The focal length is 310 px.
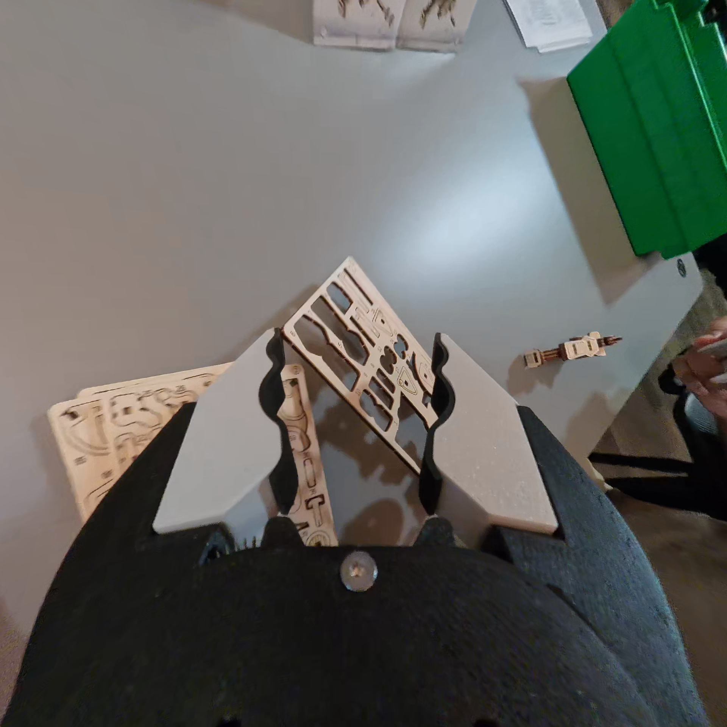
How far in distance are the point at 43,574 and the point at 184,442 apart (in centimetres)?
11.7

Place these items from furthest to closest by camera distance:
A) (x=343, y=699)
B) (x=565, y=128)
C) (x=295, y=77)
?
(x=565, y=128) > (x=295, y=77) > (x=343, y=699)

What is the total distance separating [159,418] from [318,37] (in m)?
0.283

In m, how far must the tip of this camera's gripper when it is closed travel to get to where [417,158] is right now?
0.198

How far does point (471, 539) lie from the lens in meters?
0.068

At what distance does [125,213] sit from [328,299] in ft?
0.362

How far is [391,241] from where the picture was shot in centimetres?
23.4

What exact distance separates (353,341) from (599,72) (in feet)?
1.642

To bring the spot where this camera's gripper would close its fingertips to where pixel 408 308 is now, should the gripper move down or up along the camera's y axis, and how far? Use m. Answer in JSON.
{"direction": "up", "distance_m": 0.027}

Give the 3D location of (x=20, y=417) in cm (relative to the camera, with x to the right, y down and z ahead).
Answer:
(-14.4, 2.2, 12.8)

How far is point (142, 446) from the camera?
135mm

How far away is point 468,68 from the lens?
0.312 m

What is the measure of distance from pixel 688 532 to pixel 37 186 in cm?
60.8

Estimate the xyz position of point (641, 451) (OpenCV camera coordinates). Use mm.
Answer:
(1655, 521, 1812)

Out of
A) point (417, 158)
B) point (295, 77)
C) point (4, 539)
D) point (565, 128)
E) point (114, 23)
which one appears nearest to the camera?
point (4, 539)

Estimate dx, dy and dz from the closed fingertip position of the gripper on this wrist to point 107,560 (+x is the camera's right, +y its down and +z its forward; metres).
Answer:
(-0.046, 0.050, -0.098)

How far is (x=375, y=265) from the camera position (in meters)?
0.224

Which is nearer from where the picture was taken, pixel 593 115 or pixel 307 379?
pixel 307 379

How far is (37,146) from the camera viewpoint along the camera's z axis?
0.467 ft

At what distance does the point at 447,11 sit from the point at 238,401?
38.4 centimetres

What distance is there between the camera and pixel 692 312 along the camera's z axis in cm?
253.0

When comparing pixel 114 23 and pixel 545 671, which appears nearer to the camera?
pixel 545 671

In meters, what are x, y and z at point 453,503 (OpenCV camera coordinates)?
(0.020, 0.032, 0.069)

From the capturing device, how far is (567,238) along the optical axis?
1.171ft

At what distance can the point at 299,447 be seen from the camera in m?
0.170

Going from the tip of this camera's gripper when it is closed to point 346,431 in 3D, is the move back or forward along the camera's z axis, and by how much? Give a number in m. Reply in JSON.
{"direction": "forward", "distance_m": 0.043}

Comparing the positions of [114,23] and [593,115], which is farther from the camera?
[593,115]
